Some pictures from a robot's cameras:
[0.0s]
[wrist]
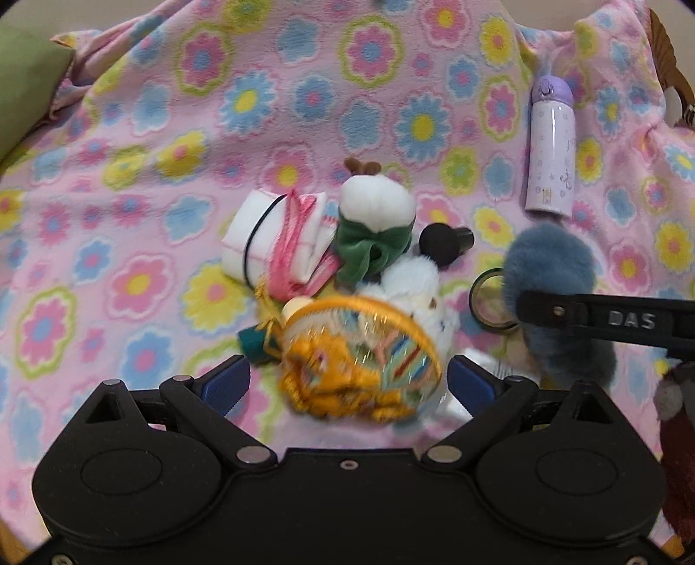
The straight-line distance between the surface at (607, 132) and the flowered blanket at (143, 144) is 0.565 metres.
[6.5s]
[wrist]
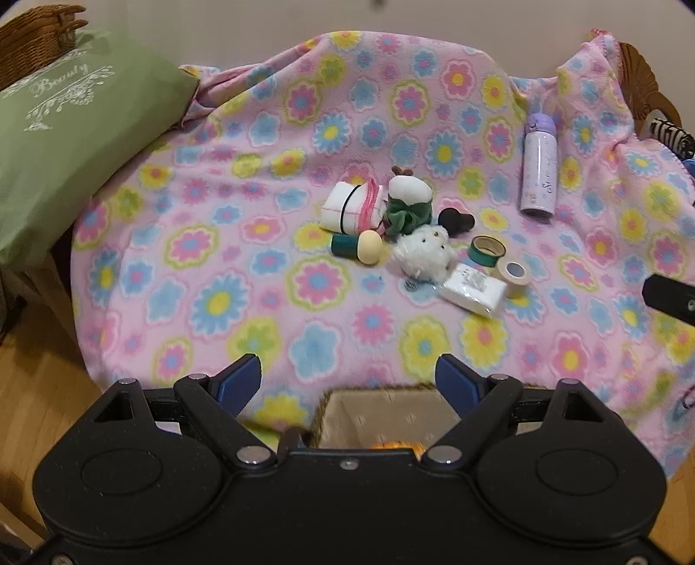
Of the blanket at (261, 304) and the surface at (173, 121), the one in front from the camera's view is the blanket at (261, 304).
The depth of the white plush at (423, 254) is 0.338 metres.
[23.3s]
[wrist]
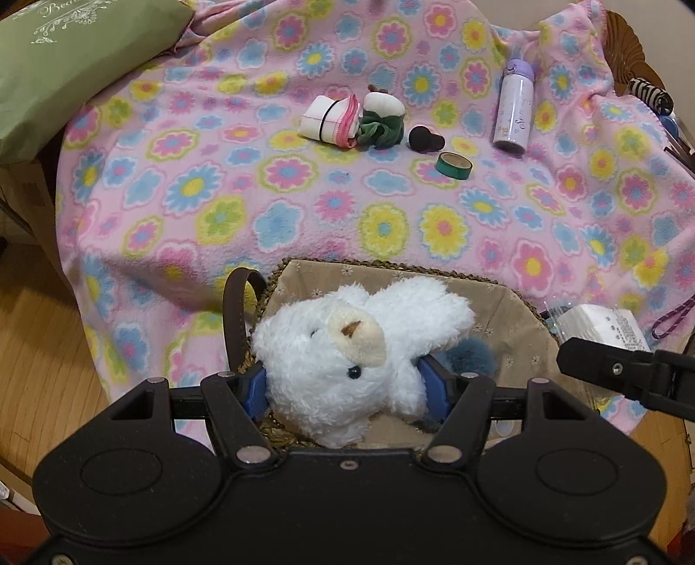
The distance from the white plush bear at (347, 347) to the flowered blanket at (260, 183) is 0.262 metres.
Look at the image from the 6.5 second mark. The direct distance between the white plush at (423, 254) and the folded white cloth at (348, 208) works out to 0.112 metres.
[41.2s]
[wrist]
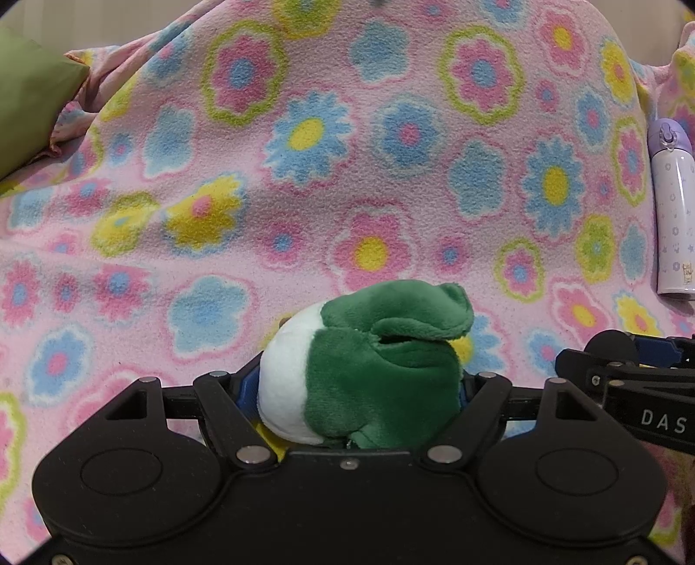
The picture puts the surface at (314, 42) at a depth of 0.186 metres.
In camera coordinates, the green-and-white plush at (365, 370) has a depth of 0.094 metres.
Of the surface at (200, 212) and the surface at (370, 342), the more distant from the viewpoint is the surface at (200, 212).
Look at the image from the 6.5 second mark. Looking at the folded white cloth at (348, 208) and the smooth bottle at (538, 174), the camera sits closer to the folded white cloth.
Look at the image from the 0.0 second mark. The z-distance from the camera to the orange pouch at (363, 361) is 0.133 metres.
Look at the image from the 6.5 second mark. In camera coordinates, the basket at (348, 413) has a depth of 0.265 metres.
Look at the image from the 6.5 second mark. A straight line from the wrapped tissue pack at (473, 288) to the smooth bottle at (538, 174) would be 0.308 metres long.
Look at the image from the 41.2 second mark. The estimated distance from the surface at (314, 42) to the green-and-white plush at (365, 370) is 0.222 metres.
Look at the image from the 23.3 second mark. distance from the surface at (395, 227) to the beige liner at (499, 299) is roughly 0.126 metres
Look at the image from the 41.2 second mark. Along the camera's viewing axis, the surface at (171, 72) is 0.185 metres out.
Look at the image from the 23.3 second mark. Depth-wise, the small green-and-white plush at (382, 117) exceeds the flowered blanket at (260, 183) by 0.065 metres.
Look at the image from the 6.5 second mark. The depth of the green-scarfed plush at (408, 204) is 0.392 metres.
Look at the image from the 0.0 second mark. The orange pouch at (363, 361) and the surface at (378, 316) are 0.020 metres apart.
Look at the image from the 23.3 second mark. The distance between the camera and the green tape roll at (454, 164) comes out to 0.389 metres.
